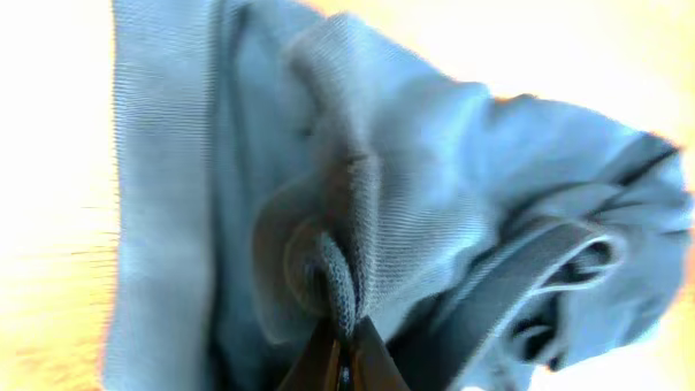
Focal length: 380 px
the spot at (213, 362) range from camera	15.8 centimetres
the spot at (96, 185) distance from viewpoint	13.6 centimetres
depth to the spot at (482, 368)	23.1 centimetres
the spot at (54, 115) depth (from camera)	12.6 centimetres
